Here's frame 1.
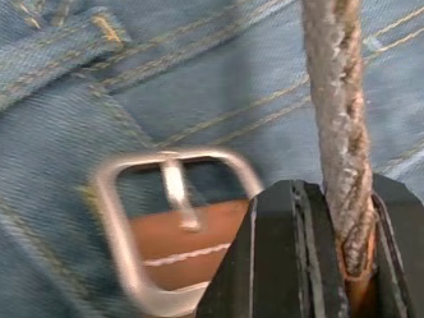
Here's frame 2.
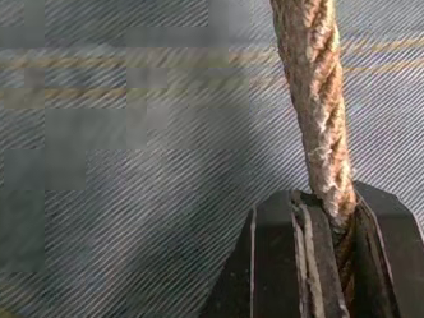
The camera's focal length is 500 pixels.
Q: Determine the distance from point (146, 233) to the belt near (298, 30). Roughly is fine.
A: Approx. 5 centimetres.
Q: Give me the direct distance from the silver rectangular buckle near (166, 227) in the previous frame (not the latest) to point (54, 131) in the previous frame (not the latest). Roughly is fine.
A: Approx. 5 centimetres.
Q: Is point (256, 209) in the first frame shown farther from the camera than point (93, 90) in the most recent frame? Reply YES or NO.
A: NO.
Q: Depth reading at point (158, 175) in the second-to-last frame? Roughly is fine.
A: Approx. 14 centimetres.
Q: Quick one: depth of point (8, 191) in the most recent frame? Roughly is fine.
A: Approx. 10 centimetres.
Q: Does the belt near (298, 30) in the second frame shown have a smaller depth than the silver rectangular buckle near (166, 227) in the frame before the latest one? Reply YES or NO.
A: YES.
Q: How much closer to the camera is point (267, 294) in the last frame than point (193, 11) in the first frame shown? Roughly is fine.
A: 11 centimetres.
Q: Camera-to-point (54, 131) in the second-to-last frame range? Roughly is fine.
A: Approx. 15 centimetres.
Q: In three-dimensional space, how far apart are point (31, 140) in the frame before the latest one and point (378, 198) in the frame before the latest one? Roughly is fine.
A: Approx. 11 centimetres.
